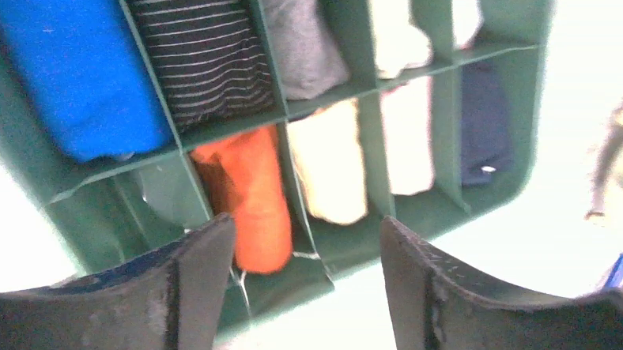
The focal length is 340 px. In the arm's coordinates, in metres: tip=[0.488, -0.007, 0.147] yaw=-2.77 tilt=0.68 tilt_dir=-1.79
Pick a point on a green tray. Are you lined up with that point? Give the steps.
Green tray: pixel (289, 284)
Where the gripper would land if lowered vertically: (260, 170)
Gap right in the picture ≈ 0.014 m
Gap up in the picture ≈ -0.083 m
Picture right, in the arm's axes = (cos(yaw), sin(yaw)) = (cos(-2.77), sin(-2.77)) = (-0.932, -0.363)
Picture up, in the arm's axes = (-sin(yaw), cos(yaw)) = (0.363, -0.932)
Move = gap right * picture right + gap up * picture up = 0.014 * (-0.932, -0.363) + (-0.083) * (0.363, -0.932) = (-0.043, 0.072) m
New position = tip + move = (0.488, -0.007) + (-0.043, 0.072) = (0.445, 0.065) m
Distance to move = sqrt((-0.043)^2 + 0.072^2) = 0.084 m
Lined up (within 0.02 m)? 0.084 >= 0.02, so no
